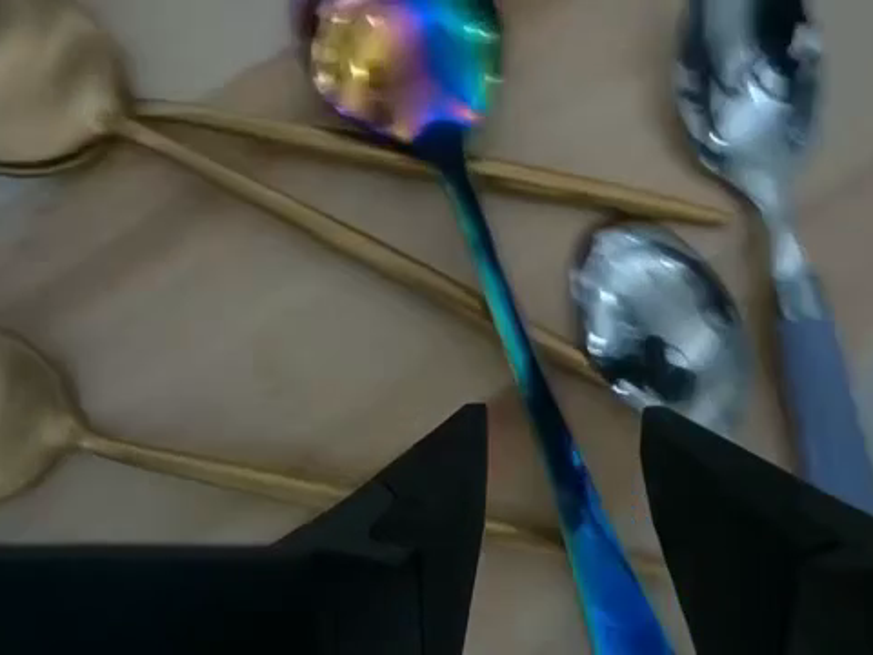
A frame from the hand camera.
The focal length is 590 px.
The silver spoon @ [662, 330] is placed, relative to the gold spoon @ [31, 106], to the right in this shot.
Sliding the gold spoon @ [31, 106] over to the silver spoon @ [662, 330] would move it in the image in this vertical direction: down.
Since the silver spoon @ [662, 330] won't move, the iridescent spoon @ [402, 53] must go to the right in the image to meet it.
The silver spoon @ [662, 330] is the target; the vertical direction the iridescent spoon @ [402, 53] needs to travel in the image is down.
